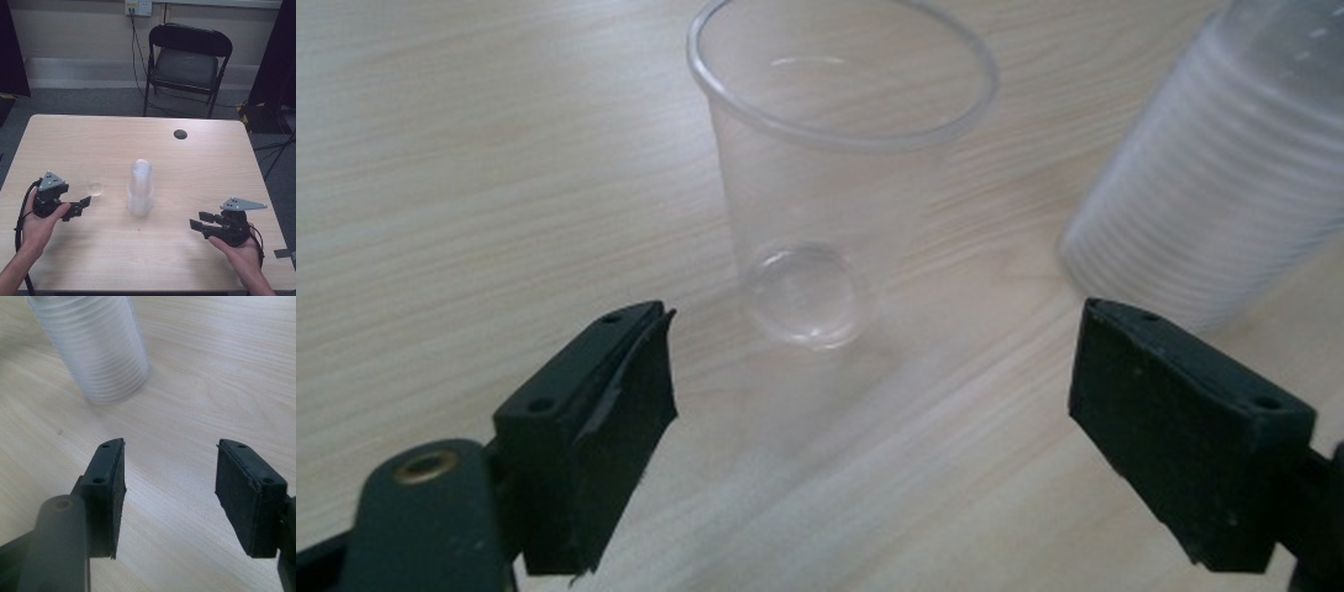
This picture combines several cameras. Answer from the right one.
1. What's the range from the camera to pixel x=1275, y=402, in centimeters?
6.4cm
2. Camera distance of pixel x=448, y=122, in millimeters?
229mm
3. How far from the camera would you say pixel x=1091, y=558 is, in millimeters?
153mm
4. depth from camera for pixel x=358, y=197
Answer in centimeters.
19.9cm
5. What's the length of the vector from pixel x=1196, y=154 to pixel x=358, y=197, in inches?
11.3in
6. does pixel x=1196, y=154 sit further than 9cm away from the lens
yes
